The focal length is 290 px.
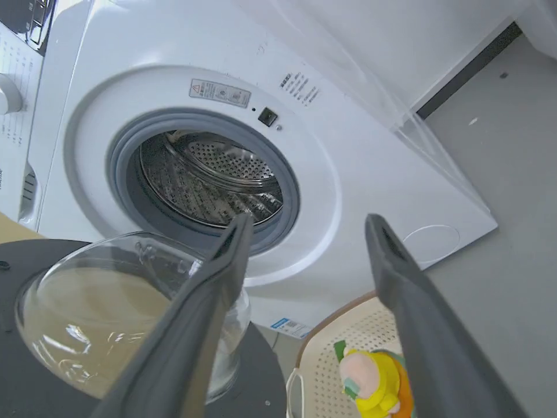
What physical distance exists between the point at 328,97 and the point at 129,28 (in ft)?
0.843

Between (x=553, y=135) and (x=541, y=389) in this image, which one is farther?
(x=553, y=135)

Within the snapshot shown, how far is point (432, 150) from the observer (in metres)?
0.549

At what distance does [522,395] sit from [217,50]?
0.642 meters

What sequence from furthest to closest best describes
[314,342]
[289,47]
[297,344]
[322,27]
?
[297,344] → [322,27] → [314,342] → [289,47]

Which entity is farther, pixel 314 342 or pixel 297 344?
pixel 297 344

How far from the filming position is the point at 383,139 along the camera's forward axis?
0.407 metres

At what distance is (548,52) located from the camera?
558mm

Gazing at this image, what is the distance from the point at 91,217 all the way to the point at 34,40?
1.046 feet

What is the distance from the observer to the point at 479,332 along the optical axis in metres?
0.470

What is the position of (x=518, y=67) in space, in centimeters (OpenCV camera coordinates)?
(61.8, -36.5, 66.0)

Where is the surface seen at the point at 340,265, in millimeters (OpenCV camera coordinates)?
(133, 120, 606)

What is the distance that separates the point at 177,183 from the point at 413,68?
73.9cm

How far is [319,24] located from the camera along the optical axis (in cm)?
72.3

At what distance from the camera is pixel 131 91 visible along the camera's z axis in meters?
0.419

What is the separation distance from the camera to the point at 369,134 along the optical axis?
0.405 metres

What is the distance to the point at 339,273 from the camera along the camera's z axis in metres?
0.626

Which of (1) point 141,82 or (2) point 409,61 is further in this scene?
(2) point 409,61

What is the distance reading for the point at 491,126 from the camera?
65.4cm

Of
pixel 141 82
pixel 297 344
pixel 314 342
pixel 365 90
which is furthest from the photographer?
pixel 297 344

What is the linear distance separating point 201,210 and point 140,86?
384mm

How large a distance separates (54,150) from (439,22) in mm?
927

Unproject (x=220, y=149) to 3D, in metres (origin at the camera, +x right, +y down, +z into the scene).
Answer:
(-0.164, -0.171, 0.832)
